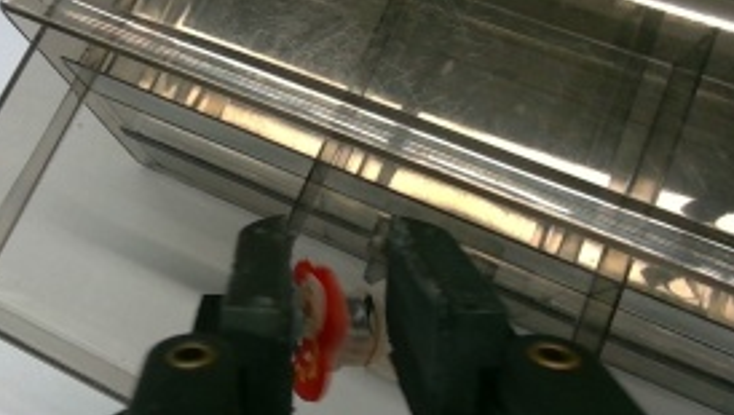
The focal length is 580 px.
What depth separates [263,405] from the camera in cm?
6.9

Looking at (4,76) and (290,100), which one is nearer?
(290,100)

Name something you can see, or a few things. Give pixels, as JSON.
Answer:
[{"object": "box", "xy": [472, 81]}]

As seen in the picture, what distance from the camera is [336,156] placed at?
13.3cm

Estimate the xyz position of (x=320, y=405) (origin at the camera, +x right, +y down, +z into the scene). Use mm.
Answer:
(-17, 70, 202)

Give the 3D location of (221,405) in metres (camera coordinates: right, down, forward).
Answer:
(-0.015, 0.021, 0.059)

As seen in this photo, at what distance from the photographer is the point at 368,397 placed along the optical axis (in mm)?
204

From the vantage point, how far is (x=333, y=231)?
20.0 cm

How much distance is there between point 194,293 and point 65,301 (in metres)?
0.050

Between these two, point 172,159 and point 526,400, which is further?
point 172,159

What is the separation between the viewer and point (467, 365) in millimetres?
74

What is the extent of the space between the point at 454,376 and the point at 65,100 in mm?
130

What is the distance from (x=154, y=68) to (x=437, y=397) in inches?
3.82

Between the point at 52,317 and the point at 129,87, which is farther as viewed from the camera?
the point at 52,317

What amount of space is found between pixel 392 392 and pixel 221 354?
0.486 feet

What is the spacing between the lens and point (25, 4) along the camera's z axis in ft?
0.418

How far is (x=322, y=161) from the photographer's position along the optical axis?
13.3cm

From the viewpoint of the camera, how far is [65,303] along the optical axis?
20.8 cm
